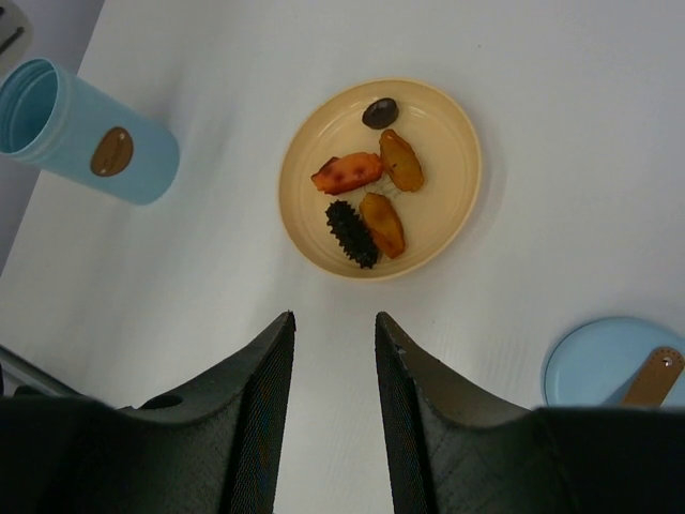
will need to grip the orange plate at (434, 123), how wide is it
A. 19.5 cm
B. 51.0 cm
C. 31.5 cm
A

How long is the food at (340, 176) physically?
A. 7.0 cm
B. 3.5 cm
A

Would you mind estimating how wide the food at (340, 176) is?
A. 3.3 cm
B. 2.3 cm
A

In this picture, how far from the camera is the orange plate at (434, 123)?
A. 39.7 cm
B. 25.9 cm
A

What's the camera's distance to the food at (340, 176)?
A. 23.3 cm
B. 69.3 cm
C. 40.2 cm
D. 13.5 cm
C

